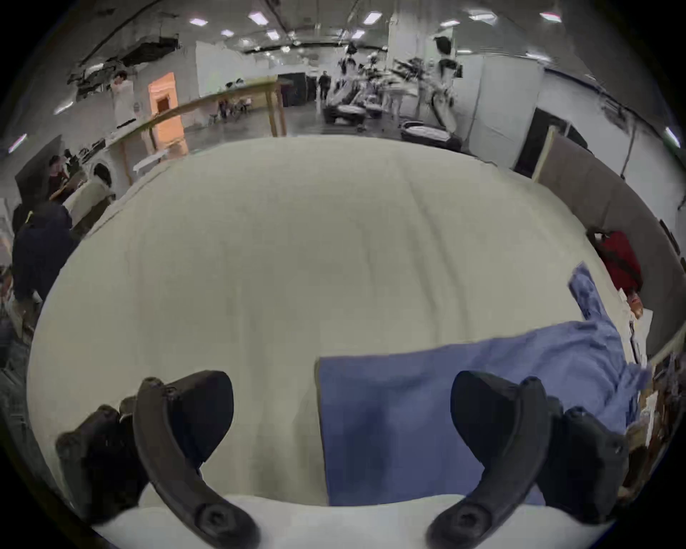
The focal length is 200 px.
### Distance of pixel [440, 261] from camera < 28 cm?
yes

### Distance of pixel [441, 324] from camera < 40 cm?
yes

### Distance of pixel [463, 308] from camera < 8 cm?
no

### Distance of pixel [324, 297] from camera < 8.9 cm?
no

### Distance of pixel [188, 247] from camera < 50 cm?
yes

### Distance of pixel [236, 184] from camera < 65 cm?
yes

